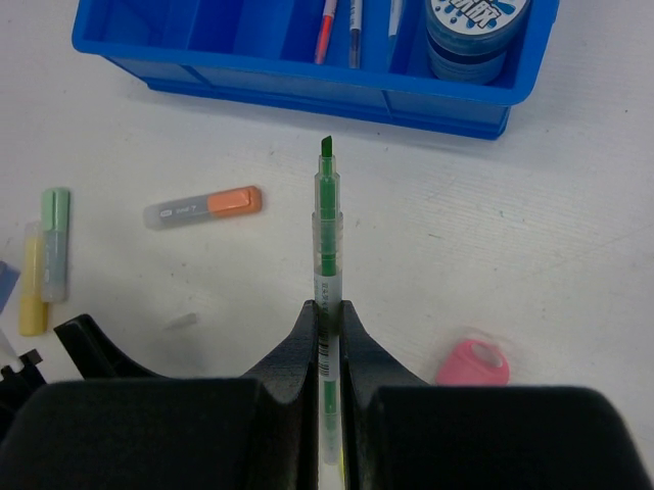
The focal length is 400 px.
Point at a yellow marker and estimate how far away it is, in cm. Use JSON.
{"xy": [33, 321], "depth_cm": 40.4}
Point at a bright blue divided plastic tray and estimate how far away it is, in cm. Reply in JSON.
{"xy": [194, 53], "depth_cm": 28.7}
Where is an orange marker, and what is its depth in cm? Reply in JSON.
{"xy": [237, 201], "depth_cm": 34.7}
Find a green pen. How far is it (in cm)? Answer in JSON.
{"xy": [328, 216], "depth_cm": 12.1}
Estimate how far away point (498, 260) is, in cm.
30.5
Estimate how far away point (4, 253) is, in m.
0.438
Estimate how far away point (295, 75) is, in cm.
26.5
